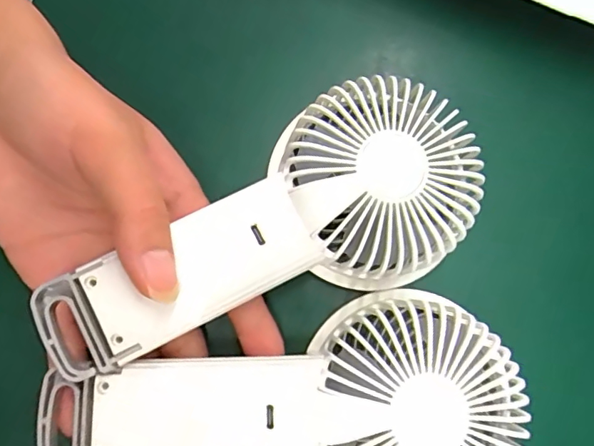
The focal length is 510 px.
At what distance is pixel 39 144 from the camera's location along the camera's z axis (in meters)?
0.179

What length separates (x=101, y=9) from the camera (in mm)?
303

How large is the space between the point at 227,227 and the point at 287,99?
13.7 centimetres

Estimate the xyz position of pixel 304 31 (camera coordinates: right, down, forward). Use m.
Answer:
(0.004, -0.100, 0.263)

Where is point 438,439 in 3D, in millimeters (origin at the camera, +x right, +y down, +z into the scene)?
(51, 77, 181)

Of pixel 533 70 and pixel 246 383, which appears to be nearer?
pixel 246 383

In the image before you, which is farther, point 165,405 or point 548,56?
point 548,56

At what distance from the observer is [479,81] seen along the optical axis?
24.6cm

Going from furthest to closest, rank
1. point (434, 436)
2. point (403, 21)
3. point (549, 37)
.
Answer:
1. point (403, 21)
2. point (549, 37)
3. point (434, 436)

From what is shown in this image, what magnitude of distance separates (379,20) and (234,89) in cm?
10.0

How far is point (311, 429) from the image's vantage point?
0.185 m

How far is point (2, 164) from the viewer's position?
0.203 m

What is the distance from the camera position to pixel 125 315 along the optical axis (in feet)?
0.609

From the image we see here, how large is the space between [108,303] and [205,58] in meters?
0.173

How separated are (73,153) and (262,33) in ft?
0.459

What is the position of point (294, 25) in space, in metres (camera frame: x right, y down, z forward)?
(-0.001, -0.103, 0.264)

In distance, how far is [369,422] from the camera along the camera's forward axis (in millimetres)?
183

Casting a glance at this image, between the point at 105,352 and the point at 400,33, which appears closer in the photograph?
the point at 105,352

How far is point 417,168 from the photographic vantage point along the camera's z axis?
0.623 ft

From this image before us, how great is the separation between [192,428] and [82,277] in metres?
0.068

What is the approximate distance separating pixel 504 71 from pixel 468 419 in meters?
0.158

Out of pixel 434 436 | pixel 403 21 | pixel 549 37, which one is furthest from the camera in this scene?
pixel 403 21

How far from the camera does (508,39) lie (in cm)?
23.1
